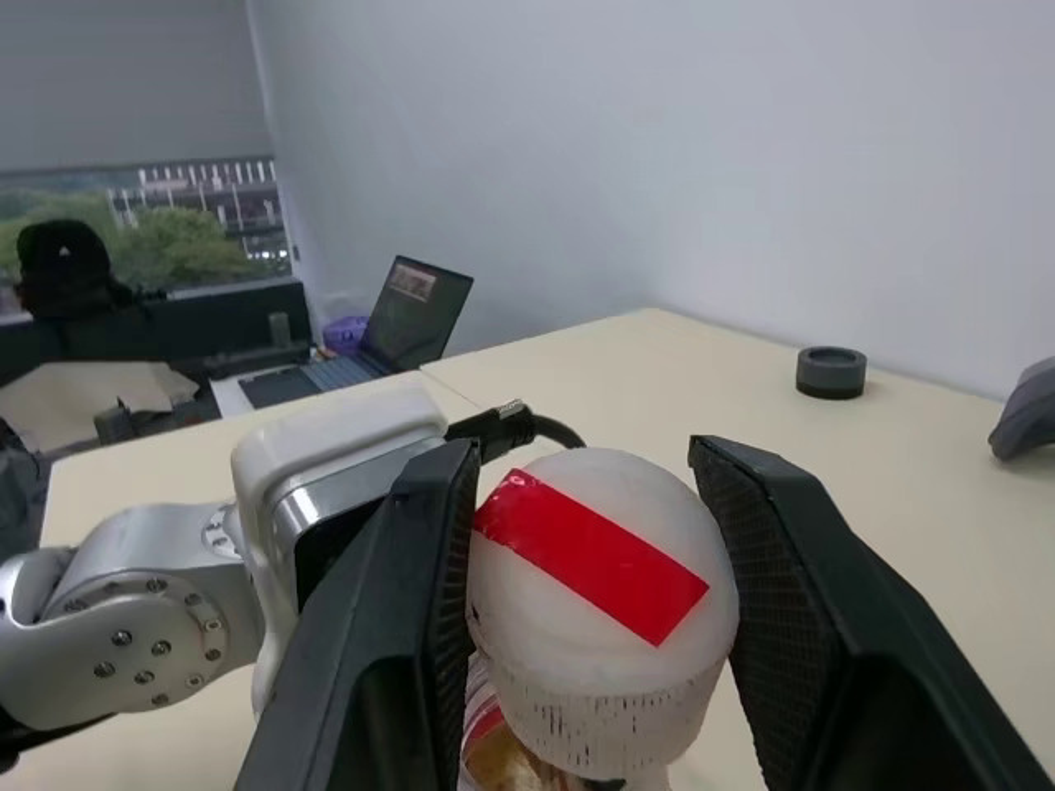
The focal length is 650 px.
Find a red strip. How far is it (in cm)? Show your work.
Location: (581, 547)
Opposite edges: (494, 492), (684, 615)
Size in pixels = sqrt((684 - 494)^2 + (615 - 492)^2) = 226 px
Real size: about 2.9 cm
Distance from the camera = focal length * real size / size in pixels = 650 * 2.9 / 226 = 8.3 cm
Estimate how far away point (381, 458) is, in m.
0.142
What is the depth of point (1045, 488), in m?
0.448
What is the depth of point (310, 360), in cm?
112.3
